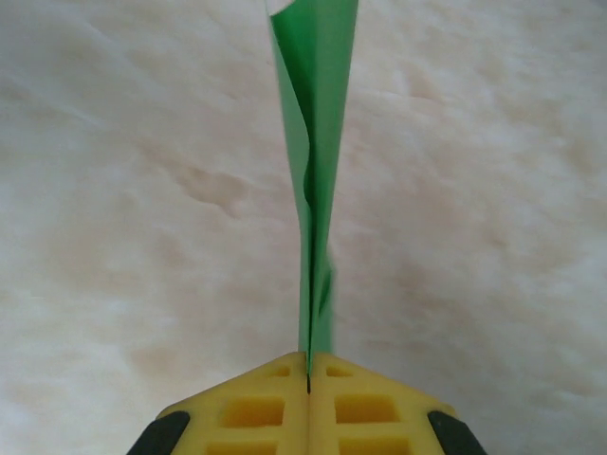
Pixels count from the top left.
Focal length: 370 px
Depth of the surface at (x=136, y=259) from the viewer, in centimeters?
23.3 cm.
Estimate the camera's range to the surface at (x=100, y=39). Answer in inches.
10.8 in.
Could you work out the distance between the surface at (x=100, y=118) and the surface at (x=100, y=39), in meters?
0.068 m.
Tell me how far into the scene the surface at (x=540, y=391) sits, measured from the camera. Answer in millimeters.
260 mm.
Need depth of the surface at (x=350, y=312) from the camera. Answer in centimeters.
25.0 cm.
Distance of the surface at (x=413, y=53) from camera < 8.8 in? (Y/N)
N.
